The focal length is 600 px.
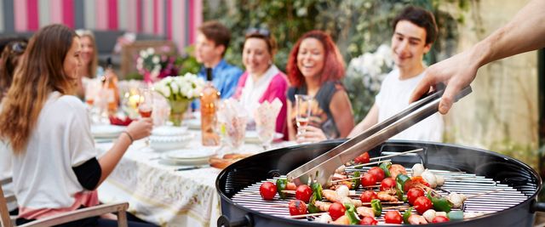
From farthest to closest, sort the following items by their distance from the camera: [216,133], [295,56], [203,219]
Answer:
[295,56] → [216,133] → [203,219]

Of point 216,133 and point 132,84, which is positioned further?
point 132,84

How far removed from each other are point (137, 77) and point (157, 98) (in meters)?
4.06

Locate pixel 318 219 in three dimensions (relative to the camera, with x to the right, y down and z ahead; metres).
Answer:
(0.12, 0.27, 1.52)

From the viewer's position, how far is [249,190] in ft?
6.15

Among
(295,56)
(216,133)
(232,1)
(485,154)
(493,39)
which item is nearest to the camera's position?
(493,39)

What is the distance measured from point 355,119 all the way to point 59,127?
9.24 ft

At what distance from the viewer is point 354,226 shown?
131cm

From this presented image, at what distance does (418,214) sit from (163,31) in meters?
9.88

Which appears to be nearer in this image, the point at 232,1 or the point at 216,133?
the point at 216,133

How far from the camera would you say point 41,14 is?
10.6m

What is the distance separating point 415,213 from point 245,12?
20.5 feet

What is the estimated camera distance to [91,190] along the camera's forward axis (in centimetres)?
253

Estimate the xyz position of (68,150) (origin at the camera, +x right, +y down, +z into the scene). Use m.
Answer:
(-0.83, 0.15, 2.42)

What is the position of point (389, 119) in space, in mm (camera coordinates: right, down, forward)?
(312, 16, 1586)

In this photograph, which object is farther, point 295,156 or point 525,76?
point 525,76

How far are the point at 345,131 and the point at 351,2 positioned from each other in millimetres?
2309

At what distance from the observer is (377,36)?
5.13 meters

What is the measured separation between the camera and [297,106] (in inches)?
105

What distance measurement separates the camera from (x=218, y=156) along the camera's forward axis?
8.79 feet

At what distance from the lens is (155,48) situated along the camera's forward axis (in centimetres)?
954

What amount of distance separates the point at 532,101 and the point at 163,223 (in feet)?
10.0

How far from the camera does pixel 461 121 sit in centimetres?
493
